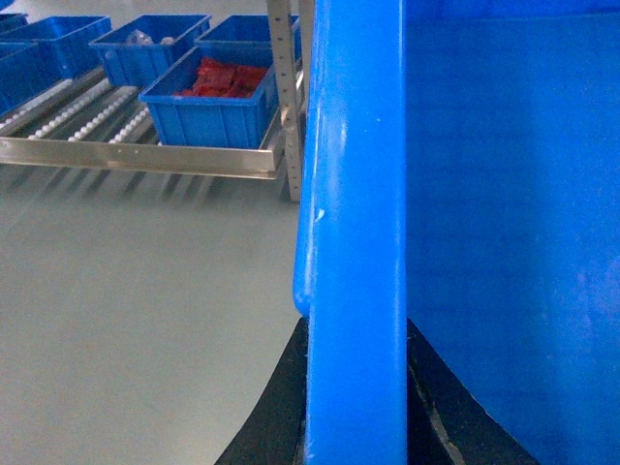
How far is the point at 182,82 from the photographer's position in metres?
1.396

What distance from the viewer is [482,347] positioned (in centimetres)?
20.8

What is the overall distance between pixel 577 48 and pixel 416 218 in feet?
0.511

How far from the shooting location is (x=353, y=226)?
6.7cm

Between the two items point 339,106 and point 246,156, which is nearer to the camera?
point 339,106

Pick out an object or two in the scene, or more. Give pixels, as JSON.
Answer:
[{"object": "shelf", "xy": [146, 156]}]

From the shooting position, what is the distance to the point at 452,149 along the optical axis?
0.238m

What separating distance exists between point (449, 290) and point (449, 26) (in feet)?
0.585

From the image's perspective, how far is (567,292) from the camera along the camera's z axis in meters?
0.212

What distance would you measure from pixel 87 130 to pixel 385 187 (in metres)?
1.604

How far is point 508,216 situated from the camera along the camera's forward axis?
0.226 metres

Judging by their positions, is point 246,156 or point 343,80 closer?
point 343,80

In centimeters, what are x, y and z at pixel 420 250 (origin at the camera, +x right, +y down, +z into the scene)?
(5.9, 0.6, 22.4)

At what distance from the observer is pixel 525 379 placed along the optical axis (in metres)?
0.201

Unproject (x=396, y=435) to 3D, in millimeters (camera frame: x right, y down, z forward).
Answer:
(12, 31, 61)

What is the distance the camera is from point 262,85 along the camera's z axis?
122.1 cm

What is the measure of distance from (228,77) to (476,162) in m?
1.380

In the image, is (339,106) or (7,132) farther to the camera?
(7,132)
